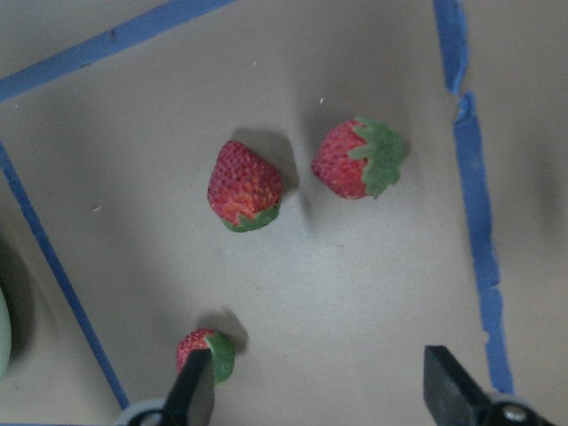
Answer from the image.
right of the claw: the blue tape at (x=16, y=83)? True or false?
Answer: false
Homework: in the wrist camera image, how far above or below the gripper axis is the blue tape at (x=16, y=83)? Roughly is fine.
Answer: up: 5 in
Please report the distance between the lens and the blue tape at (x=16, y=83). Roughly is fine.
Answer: about 8 in
